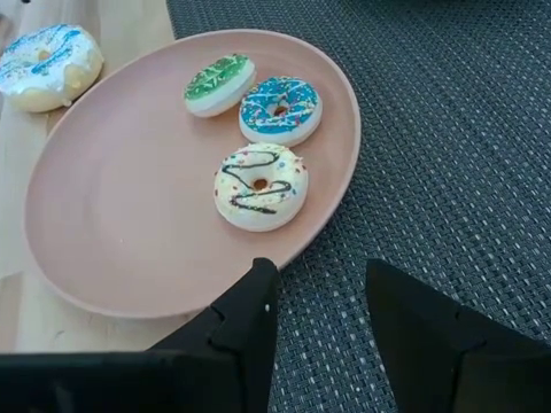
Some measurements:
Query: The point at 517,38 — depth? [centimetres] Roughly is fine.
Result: 23 centimetres
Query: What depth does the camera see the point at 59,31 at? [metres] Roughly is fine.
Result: 0.31 metres
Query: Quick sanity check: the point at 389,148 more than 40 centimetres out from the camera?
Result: nope
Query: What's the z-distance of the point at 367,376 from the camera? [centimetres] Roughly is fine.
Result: 15 centimetres
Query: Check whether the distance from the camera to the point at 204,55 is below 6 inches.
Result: nope
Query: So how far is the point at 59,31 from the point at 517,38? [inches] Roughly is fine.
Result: 13 inches
